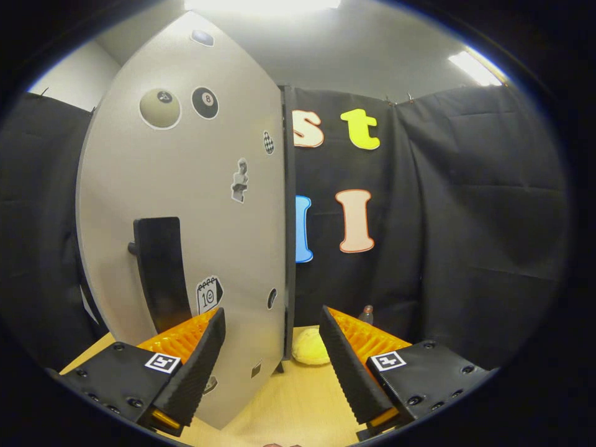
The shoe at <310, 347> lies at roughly 57 cm from the camera.
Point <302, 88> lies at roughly 88 cm from the camera.
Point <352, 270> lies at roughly 90 cm from the camera.
